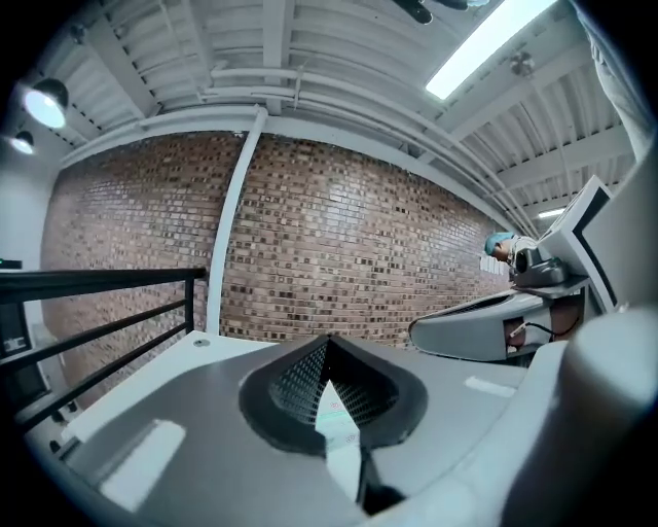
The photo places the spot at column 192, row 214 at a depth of 4 feet.
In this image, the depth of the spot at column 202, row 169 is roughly 4 feet.
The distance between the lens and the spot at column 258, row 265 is 4 feet.
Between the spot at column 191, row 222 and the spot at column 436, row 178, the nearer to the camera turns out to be the spot at column 191, row 222.
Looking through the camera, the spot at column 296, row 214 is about 4 feet away.
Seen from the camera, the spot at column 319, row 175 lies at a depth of 4 feet.
